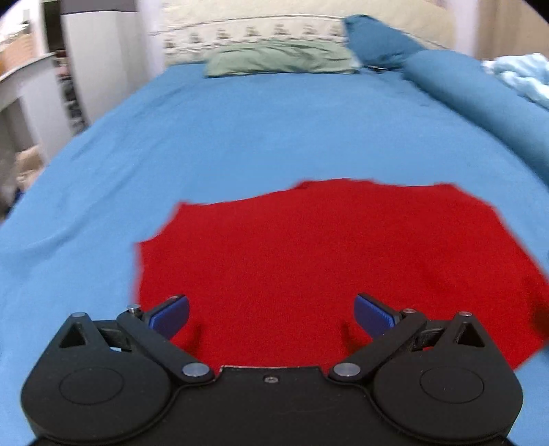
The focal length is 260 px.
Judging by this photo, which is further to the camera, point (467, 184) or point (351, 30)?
point (351, 30)

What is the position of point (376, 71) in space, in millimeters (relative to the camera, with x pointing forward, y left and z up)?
(968, -511, 816)

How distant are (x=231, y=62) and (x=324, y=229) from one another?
3.105 ft

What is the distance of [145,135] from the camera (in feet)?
1.436

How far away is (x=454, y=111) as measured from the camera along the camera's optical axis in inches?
23.55

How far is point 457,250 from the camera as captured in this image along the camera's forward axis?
21.3 cm

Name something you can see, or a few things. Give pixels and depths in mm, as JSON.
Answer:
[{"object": "red garment", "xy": [326, 260], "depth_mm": 214}, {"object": "blue bed sheet", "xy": [240, 137], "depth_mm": 404}]

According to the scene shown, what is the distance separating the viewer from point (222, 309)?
0.600 feet

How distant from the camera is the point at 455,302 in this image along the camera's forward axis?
0.565 ft

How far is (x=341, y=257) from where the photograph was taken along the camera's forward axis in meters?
0.216

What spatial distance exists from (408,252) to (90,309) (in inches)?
11.82

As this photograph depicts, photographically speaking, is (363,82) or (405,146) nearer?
(405,146)

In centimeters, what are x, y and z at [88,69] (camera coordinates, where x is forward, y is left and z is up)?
(67.8, 77.5, 71.5)

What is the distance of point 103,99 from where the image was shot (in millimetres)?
827

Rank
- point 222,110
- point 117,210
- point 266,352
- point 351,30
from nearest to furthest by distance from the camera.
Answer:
point 266,352, point 117,210, point 222,110, point 351,30

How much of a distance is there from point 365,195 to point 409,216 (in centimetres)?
5.7

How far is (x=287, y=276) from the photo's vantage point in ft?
0.671

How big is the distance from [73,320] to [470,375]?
13.6 centimetres
